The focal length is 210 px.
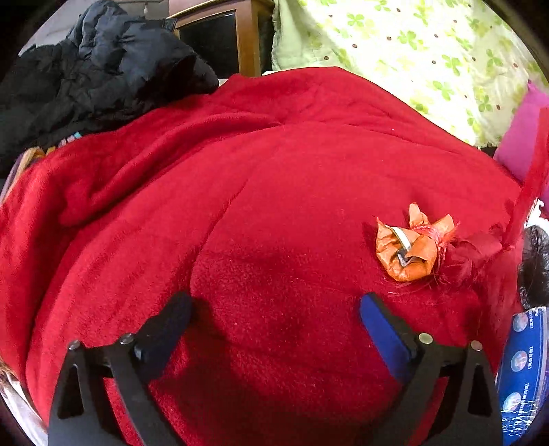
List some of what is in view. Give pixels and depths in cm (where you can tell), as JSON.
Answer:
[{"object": "red blanket", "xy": [240, 191], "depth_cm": 17.5}, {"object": "crumpled orange wrapper", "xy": [410, 245], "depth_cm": 11.3}, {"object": "green flowered quilt", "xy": [411, 51]}, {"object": "black jacket", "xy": [96, 69]}]

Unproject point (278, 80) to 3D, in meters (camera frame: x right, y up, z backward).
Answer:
(0.008, 0.302, -0.331)

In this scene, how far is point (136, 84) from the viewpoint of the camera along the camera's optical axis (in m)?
0.219

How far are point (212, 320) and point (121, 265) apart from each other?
0.273 ft

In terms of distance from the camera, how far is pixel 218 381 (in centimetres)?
8.1

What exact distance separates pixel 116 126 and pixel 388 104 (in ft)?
1.823

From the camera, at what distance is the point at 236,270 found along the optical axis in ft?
0.402

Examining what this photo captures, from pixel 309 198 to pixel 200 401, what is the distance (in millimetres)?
157

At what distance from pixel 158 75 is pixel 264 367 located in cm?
38.9

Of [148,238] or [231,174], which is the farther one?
[231,174]

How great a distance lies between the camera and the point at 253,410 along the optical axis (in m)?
0.071

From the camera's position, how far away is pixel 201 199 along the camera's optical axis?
16.9 centimetres

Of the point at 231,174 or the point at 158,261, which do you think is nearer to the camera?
the point at 158,261

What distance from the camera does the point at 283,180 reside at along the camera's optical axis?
18.5cm

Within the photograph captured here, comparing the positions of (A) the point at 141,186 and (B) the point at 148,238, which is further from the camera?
(A) the point at 141,186

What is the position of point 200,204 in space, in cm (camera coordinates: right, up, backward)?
(-6.0, 2.5, -16.5)

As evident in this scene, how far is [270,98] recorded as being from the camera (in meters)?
0.329

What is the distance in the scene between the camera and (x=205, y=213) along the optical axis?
0.514 feet
